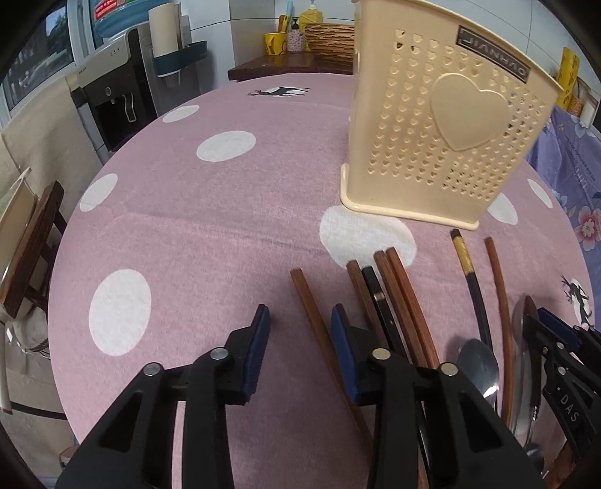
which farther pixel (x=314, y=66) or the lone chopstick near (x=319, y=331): pixel (x=314, y=66)
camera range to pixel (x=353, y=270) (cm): 14
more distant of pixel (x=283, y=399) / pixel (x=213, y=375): pixel (x=283, y=399)
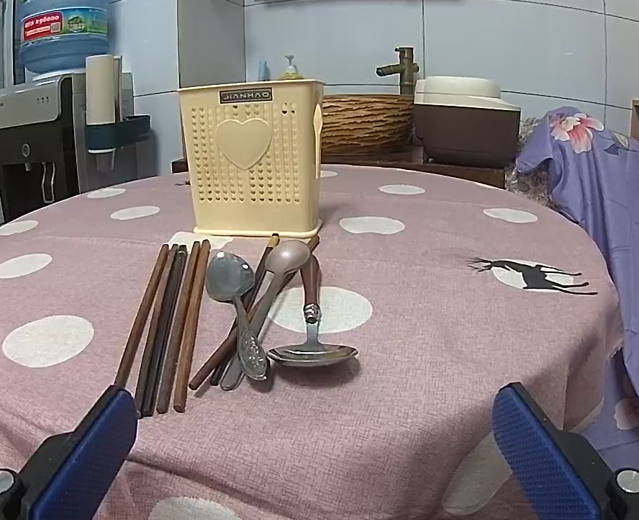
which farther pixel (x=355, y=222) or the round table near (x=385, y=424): pixel (x=355, y=222)
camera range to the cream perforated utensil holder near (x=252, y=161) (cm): 43
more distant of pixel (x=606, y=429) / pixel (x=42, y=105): pixel (x=42, y=105)
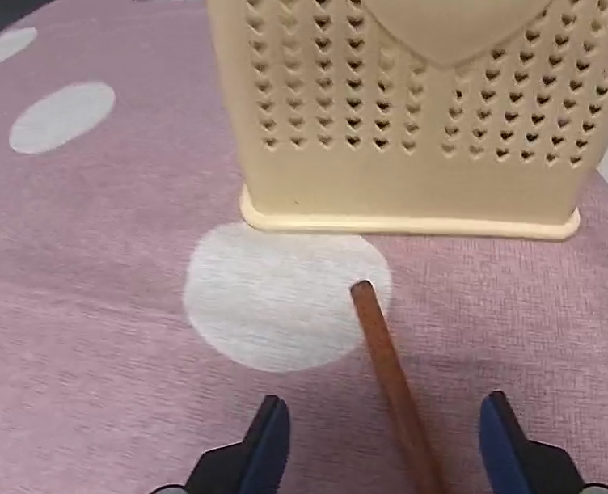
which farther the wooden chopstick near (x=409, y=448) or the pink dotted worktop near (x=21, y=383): pink dotted worktop
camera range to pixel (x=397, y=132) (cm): 15
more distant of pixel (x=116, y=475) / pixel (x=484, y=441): pixel (x=116, y=475)
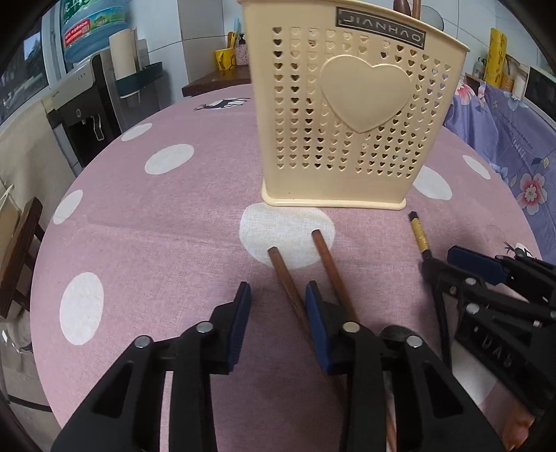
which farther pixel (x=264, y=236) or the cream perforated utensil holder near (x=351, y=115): pixel (x=264, y=236)
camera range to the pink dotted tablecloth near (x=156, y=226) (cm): 16
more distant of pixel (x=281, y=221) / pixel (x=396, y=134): pixel (x=281, y=221)
